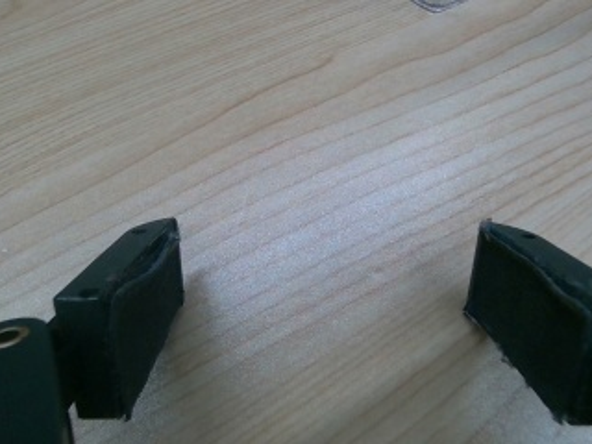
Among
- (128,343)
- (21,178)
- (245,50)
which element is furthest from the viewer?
(245,50)

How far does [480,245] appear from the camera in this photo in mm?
85

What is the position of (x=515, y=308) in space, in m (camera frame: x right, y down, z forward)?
(0.041, 0.016, 0.075)

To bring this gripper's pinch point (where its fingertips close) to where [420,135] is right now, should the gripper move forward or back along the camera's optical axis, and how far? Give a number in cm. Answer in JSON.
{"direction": "forward", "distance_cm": 1.9}

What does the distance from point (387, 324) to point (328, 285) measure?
18 millimetres

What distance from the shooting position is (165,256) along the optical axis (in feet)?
0.250

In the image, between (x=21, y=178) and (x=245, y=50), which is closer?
(x=21, y=178)

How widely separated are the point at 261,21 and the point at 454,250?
11.4 cm

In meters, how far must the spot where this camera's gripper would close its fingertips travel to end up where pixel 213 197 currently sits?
0.035

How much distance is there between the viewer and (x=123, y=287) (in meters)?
0.062

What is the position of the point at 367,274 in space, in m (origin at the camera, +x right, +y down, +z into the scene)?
(0.019, 0.014, 0.109)

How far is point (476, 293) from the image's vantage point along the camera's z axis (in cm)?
9.4

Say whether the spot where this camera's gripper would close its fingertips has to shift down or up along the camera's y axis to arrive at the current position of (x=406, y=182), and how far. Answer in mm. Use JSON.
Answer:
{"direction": "up", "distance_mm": 19}

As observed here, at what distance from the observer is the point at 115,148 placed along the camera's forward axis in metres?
0.126

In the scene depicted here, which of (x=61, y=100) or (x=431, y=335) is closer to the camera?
(x=431, y=335)

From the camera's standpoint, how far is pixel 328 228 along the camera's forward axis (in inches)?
4.52

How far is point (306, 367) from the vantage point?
3.82 inches

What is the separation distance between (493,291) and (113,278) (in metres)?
0.071

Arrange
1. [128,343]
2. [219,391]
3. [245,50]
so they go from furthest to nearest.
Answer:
[245,50] → [219,391] → [128,343]

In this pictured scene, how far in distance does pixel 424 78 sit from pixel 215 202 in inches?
3.47

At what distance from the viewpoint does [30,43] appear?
0.149m

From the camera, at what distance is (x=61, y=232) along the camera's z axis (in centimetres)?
11.2

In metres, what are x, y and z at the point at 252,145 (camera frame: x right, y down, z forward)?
(-0.014, -0.025, 0.128)

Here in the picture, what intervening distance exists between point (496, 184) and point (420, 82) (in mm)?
46

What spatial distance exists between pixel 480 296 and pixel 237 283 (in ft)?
0.195

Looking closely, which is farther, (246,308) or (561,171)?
(561,171)

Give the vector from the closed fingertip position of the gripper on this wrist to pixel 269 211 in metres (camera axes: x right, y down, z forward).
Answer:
(-0.015, -0.009, 0.004)
